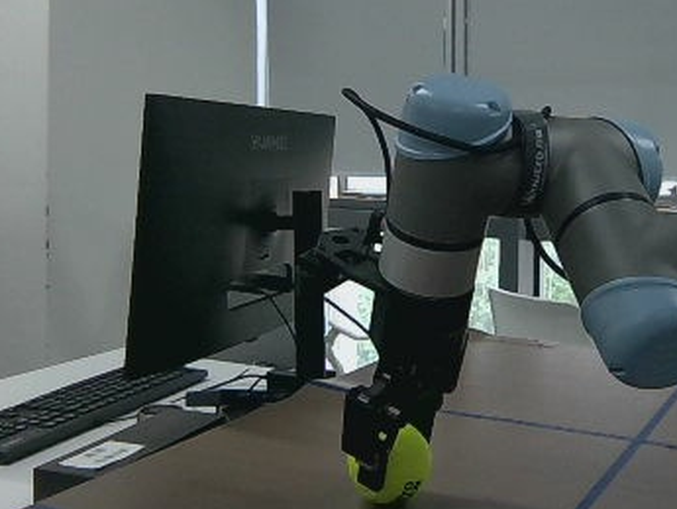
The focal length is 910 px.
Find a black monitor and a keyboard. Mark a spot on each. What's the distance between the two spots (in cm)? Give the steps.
Black monitor: at (224, 166), depth ≈ 114.2 cm
Keyboard: at (2, 437), depth ≈ 114.6 cm
Offset in the image plane ≈ 44.2 cm
Depth offset = 114.6 - 114.2 = 0.4 cm
Total distance = √(offset in the image plane² + depth offset²) = √(44.2² + 0.4²) = 44.2 cm
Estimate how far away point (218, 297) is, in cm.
114.4
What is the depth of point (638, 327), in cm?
52.1
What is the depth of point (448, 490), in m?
0.779
